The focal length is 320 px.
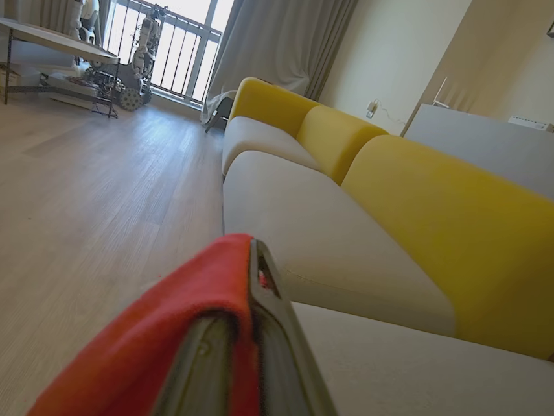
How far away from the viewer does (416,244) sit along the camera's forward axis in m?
1.077

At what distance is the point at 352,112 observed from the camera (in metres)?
2.780

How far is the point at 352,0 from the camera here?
3.685 meters

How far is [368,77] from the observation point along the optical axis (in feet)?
8.985

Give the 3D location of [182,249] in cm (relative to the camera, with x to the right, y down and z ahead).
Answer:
(-36.1, 15.9, 119.4)

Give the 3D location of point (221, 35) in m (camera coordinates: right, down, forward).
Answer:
(-0.672, -2.079, 3.746)

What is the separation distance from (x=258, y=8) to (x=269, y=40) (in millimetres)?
374

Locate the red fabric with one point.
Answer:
(159,361)

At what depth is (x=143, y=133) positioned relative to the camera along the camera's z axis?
95.13 inches

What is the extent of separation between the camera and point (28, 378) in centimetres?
58.1

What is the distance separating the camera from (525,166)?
1201 mm

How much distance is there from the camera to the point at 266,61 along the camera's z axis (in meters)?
3.650

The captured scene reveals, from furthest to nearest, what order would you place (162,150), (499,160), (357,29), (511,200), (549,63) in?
(357,29), (162,150), (549,63), (499,160), (511,200)

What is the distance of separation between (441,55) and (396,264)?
1.576m

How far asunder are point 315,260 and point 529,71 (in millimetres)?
1689

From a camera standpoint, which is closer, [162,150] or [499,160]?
[499,160]

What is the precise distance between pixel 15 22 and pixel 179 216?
1.996 m

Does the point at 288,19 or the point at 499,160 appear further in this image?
the point at 288,19
